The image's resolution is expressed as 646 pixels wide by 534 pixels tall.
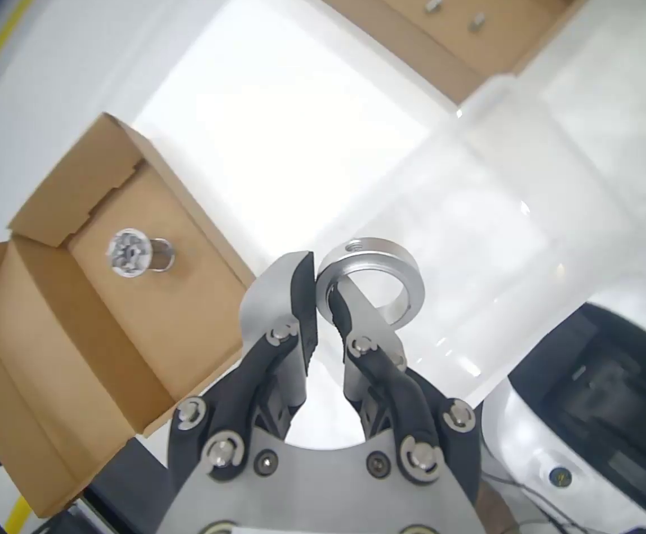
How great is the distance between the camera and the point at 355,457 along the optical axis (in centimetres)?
6.1

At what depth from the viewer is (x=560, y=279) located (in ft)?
1.039

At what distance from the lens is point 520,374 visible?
0.598 meters

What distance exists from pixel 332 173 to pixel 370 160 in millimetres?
48

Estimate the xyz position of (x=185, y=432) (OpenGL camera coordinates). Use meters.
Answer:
(-0.036, -0.044, -0.065)

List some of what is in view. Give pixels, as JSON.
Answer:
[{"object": "ring", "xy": [399, 267]}]

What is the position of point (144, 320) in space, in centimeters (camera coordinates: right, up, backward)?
(-25.1, -7.5, -35.5)

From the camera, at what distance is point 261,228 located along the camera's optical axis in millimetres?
340

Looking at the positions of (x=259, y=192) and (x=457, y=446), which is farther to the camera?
(x=259, y=192)

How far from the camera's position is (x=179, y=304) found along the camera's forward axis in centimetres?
35.0

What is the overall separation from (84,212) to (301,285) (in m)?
0.409

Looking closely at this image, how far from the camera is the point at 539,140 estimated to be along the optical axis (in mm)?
273

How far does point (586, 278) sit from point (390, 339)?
359mm

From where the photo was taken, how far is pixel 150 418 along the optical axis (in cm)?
31.6

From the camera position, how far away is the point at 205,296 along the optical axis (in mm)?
347

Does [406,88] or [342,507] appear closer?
[342,507]

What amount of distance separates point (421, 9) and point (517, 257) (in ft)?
1.034

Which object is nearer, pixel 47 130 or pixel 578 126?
pixel 578 126
